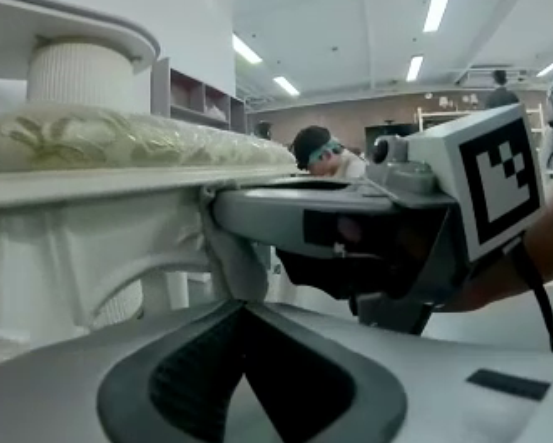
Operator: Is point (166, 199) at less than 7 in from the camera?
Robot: yes
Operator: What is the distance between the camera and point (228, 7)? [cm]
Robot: About 181.4 cm.
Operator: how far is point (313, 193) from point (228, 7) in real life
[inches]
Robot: Roughly 103.3 in in a straight line.
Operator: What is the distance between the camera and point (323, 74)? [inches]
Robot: Its depth is about 178.3 in.
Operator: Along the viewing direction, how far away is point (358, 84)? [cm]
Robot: It's about 488.0 cm away.
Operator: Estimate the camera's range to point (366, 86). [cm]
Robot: Depth: 483.0 cm.
